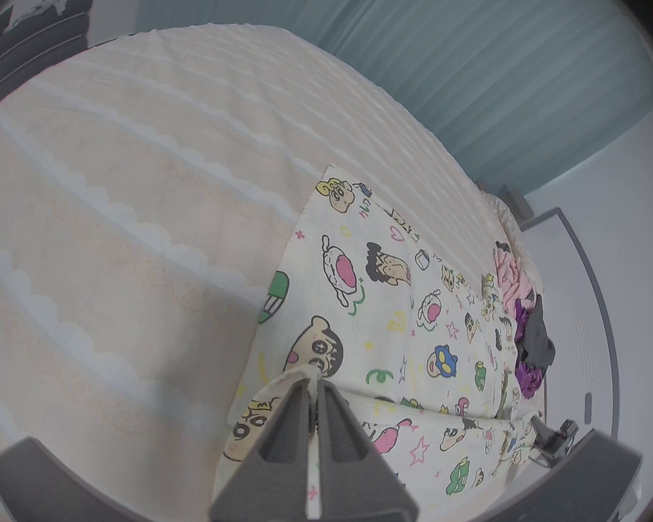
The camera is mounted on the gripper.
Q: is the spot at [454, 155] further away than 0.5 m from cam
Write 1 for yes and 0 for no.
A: 1
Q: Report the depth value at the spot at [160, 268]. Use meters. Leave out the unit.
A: 0.099
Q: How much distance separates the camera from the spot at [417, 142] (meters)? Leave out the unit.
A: 0.584
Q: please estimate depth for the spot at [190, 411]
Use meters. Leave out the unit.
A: 0.076
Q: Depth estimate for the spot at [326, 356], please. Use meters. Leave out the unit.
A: 0.130
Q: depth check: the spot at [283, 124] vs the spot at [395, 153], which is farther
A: spot at [395, 153]
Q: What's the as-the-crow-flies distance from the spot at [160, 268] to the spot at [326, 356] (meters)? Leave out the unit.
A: 0.120
